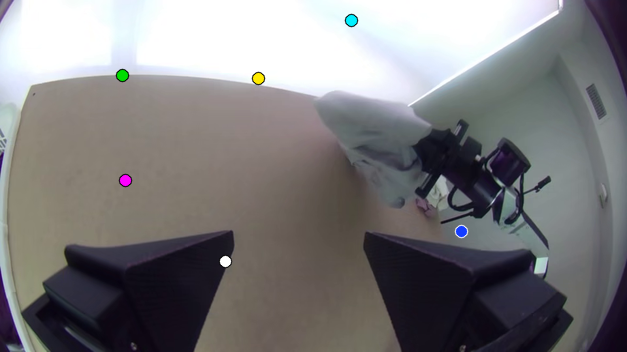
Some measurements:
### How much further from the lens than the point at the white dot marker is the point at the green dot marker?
0.192m

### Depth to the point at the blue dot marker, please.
1.412m

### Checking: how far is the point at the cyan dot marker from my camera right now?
0.560m

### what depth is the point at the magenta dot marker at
0.257m

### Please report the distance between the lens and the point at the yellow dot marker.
0.746m

